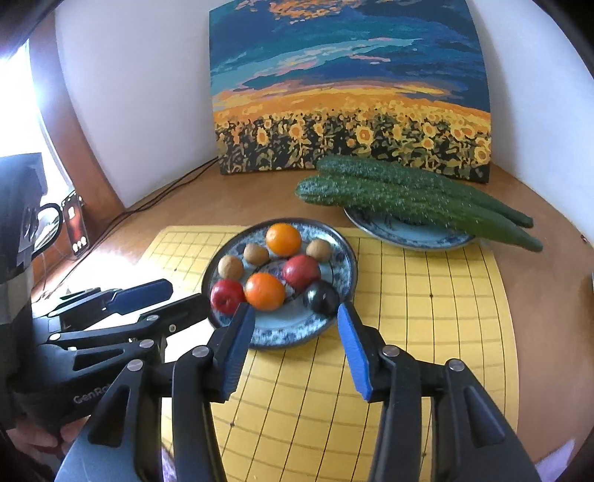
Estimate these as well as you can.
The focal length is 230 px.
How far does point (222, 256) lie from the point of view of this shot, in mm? 238
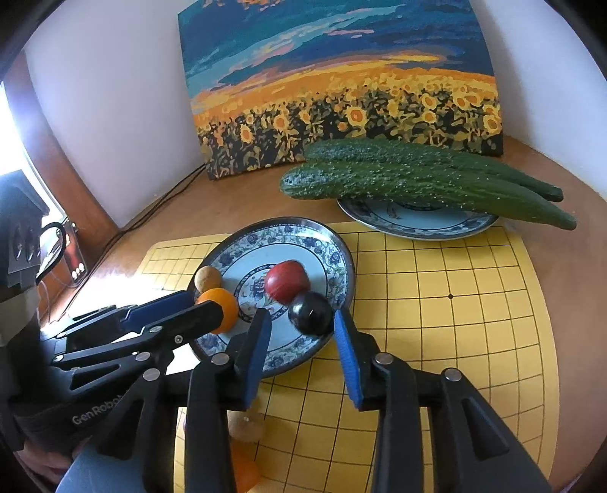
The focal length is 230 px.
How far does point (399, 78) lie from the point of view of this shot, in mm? 222
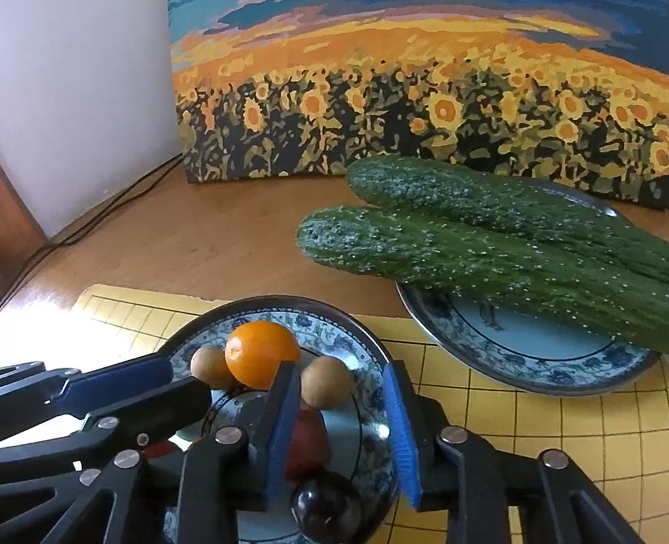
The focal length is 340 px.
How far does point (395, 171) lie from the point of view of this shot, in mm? 187
